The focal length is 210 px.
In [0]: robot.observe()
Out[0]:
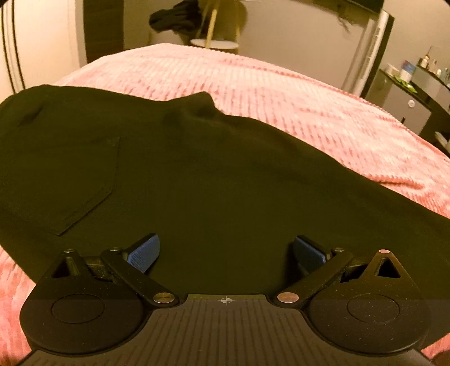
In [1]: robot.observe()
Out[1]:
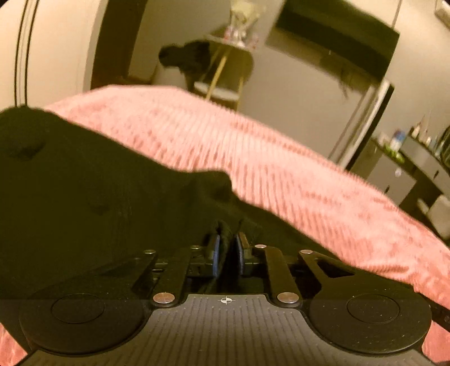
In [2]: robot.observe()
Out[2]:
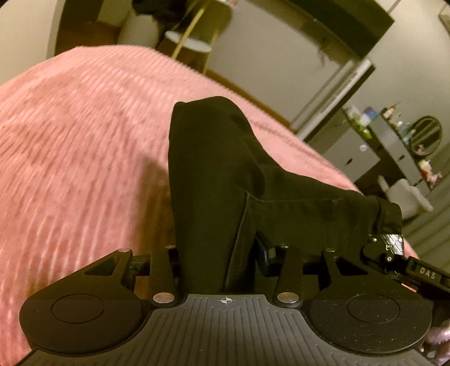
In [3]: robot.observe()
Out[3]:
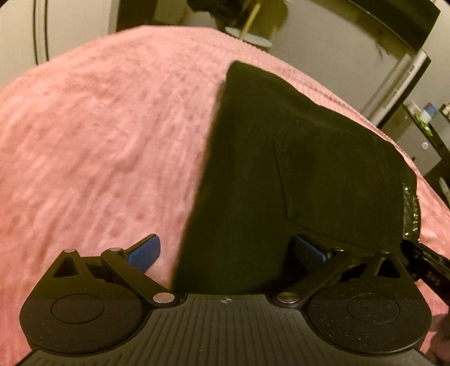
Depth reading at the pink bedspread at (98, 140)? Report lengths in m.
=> 0.169 m
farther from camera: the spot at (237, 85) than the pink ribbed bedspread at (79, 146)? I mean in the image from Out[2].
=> Yes
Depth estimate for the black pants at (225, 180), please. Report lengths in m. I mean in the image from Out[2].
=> 0.140 m
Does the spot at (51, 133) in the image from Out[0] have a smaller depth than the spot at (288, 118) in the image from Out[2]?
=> Yes
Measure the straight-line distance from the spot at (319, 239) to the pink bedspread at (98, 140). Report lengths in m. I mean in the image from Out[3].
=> 0.209 m
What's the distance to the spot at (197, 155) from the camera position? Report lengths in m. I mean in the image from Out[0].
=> 0.196 m
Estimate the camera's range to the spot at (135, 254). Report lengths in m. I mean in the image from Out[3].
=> 0.102 m
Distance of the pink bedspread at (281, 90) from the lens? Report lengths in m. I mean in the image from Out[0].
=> 0.348 m
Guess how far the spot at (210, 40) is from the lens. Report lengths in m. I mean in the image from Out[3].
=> 0.383 m
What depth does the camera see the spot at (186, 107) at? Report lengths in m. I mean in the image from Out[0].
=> 0.231 m
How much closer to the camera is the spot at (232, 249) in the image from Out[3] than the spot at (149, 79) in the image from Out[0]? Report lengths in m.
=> 0.185 m
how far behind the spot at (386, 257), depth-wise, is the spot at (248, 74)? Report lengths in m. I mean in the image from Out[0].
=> 0.298 m
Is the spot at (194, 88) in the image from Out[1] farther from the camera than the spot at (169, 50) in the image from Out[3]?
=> Yes
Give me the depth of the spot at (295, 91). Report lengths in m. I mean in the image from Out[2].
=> 1.599 m
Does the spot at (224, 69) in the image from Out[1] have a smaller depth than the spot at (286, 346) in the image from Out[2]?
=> No
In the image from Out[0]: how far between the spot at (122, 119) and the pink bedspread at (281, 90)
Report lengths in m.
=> 0.278 m
